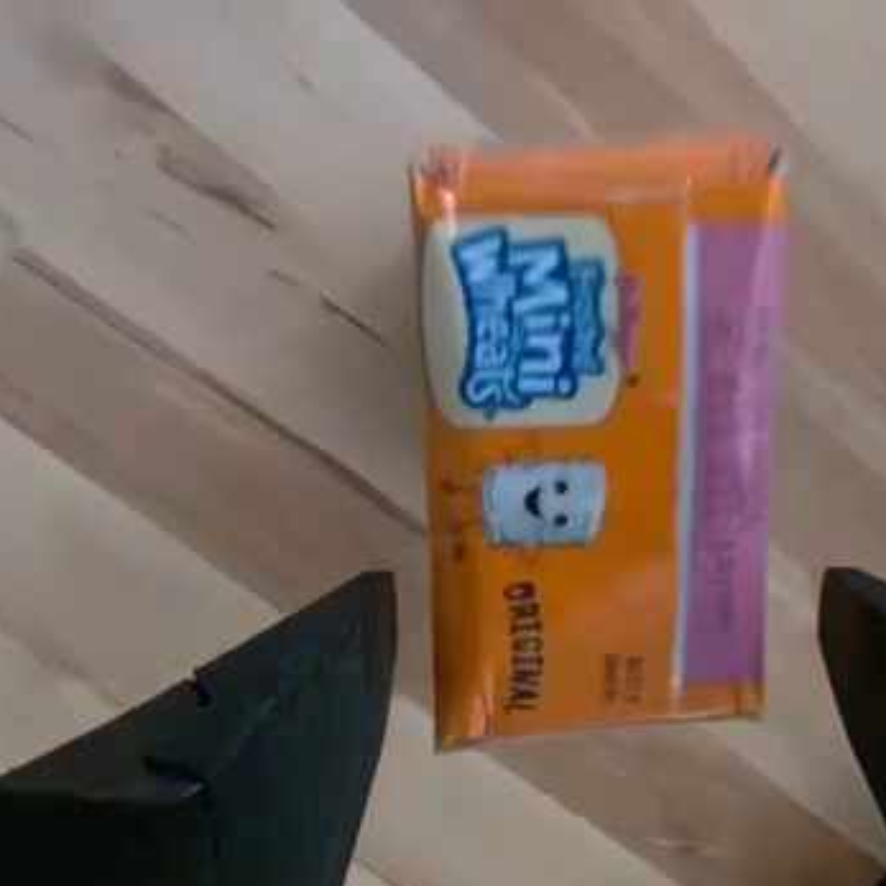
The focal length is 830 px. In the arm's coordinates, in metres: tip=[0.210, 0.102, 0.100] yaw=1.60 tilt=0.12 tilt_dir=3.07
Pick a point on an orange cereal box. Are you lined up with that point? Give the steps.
Orange cereal box: at (596, 437)
Spot straight below the gripper: (620, 600)
Gap right in the image ≈ -0.004 m
Gap up in the image ≈ 0.024 m
Image right, in the arm's axes = (cos(yaw), sin(yaw)) = (cos(1.60), sin(1.60)) = (-0.029, 1.000)
Image up, in the arm's axes = (-sin(yaw), cos(yaw)) = (-1.000, -0.029)
Move = gap right · image right + gap up · image up = -0.004 · (-0.029, 1.000) + 0.024 · (-1.000, -0.029) = (-0.024, -0.005) m
New position = tip + move = (0.210, 0.102) + (-0.024, -0.005) = (0.186, 0.097) m
Length of the move = √((-0.024)² + (-0.005)²) = 0.025 m
Lined up (within 0.02 m)? 0.025 ≥ 0.02, so no
